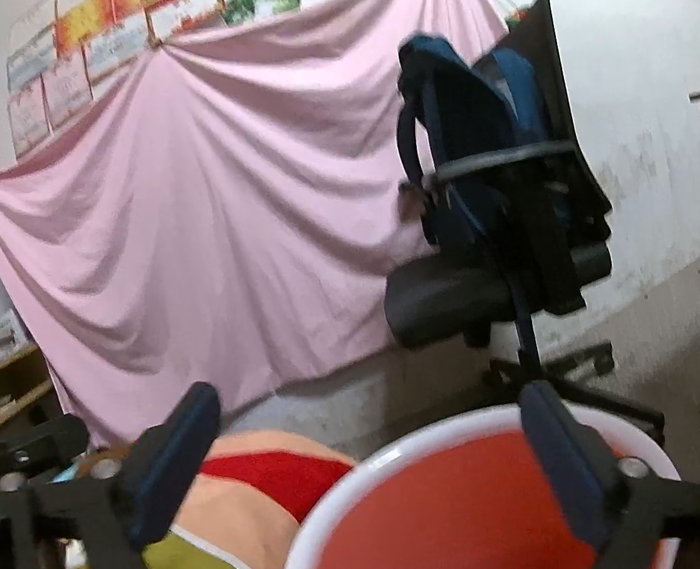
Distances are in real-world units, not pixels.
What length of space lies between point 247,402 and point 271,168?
0.715 metres

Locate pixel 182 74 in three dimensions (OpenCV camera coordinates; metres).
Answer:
(-0.529, -0.649, 0.987)

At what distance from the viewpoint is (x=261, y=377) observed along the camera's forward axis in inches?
45.25

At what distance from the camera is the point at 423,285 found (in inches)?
29.49

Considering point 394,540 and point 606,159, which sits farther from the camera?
point 606,159

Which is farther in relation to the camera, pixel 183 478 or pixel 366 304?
pixel 366 304

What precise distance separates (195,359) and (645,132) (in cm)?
185.2

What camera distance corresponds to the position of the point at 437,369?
1186 mm

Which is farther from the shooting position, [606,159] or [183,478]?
[606,159]

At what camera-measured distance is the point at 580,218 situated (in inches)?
21.91

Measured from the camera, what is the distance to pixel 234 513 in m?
0.254

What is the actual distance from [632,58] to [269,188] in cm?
154.6

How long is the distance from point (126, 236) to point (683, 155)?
2186mm

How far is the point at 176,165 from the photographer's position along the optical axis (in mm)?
1026

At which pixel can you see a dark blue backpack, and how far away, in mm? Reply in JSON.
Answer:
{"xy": [465, 107], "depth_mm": 563}

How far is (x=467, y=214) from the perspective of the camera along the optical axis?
0.603m

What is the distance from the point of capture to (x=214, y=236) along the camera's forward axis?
42.11 inches

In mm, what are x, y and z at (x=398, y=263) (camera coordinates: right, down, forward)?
(136, -59, 1083)
